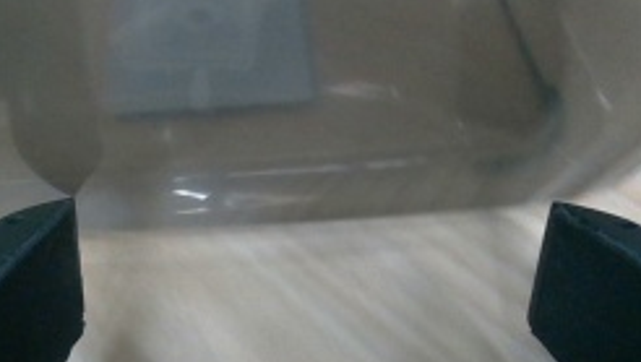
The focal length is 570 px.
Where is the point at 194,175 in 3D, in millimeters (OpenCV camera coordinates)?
(-28, -1, 122)

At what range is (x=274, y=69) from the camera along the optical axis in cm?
15.7

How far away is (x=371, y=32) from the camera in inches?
6.58

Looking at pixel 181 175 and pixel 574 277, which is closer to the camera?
pixel 574 277

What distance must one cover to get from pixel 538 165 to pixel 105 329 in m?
0.099

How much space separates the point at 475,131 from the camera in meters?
0.141

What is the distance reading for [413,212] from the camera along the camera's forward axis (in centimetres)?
11.5

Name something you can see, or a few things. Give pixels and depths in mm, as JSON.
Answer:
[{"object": "container wall", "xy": [220, 61], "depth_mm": 159}]

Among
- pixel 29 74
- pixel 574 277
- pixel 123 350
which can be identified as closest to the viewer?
pixel 574 277

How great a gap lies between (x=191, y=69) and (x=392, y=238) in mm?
75

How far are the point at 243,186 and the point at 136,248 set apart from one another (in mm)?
27

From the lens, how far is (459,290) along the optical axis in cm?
11.7

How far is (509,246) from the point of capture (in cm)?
12.4

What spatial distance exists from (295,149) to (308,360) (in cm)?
4.9

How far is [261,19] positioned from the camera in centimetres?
16.7

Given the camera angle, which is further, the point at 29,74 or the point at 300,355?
the point at 29,74

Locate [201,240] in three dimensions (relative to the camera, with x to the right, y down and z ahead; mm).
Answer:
(-23, 12, 108)

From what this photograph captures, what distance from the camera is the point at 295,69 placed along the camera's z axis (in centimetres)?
15.7
